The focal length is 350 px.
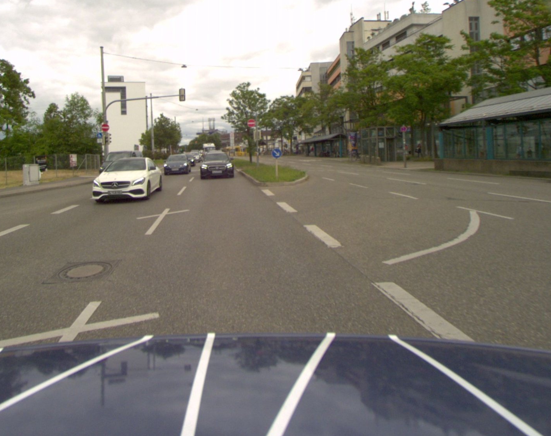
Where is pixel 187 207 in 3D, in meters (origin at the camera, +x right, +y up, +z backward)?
(-2.65, 0.30, -10.26)

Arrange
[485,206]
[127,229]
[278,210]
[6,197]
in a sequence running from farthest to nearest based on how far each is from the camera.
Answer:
[6,197] → [485,206] → [278,210] → [127,229]

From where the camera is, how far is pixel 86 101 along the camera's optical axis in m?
29.3

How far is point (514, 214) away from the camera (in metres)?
8.51

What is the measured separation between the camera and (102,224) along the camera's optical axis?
7957mm

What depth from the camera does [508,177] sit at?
1851 cm

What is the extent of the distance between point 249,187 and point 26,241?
308 inches

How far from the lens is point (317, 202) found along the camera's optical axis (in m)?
9.71

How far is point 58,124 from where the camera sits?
29.2 m

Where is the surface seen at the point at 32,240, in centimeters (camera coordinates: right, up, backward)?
(-495, -50, -660)

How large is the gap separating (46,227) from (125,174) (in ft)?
12.3

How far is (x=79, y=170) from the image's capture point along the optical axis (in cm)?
2830

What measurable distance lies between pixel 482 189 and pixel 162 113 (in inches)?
2265

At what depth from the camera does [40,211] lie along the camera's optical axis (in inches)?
390

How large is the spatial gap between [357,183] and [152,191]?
7.66 metres

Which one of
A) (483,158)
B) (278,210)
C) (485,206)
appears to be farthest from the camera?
(483,158)

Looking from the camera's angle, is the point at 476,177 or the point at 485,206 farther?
the point at 476,177

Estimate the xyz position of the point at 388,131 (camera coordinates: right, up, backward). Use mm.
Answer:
(10519, 8497, -35949)

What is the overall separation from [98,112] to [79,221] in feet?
84.0

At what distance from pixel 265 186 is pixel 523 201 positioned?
23.8 feet

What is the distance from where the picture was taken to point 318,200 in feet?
32.9

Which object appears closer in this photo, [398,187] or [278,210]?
[278,210]

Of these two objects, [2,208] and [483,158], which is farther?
[483,158]
